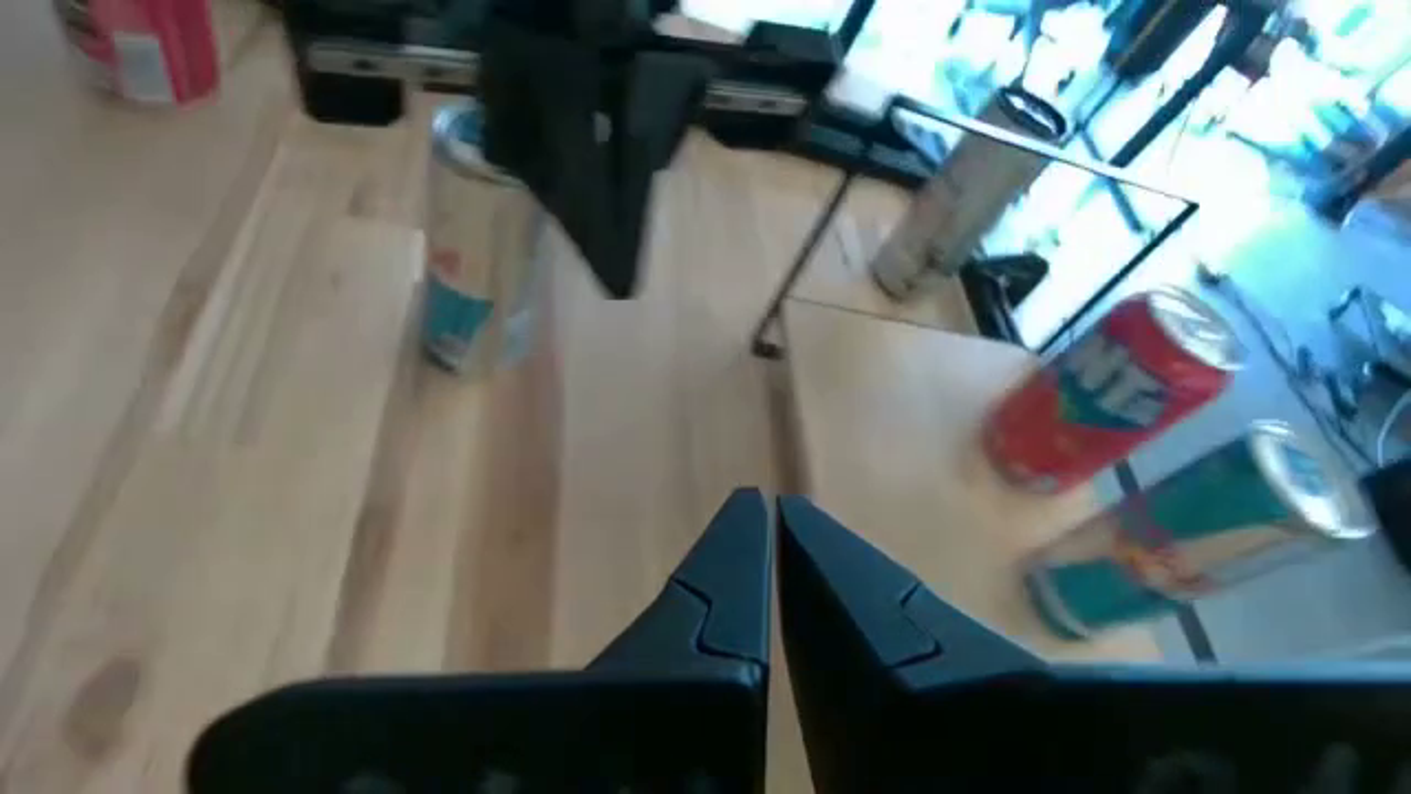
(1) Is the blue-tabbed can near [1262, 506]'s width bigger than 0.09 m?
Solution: No
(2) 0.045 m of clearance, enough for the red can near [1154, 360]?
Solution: No
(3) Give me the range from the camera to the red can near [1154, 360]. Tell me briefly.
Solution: Estimated at 0.331 m.
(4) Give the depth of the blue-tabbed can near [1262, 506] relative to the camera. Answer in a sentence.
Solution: I'd estimate 0.271 m.
